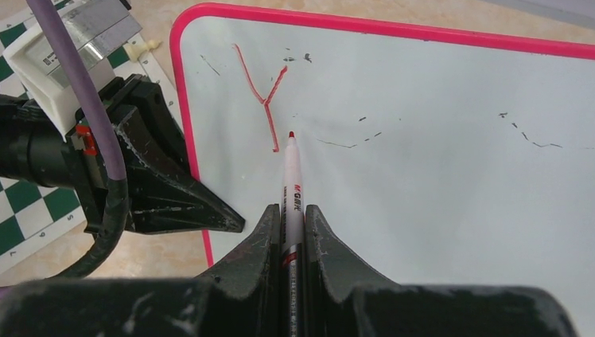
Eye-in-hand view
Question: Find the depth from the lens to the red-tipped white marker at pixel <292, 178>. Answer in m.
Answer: Its depth is about 0.151 m.

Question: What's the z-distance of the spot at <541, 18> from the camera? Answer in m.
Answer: The spot at <541, 18> sits about 0.444 m away.

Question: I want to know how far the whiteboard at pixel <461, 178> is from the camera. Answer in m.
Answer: About 0.209 m.

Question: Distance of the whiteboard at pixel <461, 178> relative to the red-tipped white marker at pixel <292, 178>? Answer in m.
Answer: Close to 0.119 m.

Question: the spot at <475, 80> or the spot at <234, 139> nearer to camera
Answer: Going with the spot at <475, 80>.

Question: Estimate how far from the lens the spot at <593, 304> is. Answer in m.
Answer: It's roughly 0.252 m from the lens.

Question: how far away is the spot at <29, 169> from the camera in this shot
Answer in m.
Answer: Maybe 0.221 m.

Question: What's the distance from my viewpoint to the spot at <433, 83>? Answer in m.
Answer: 0.179 m, roughly.

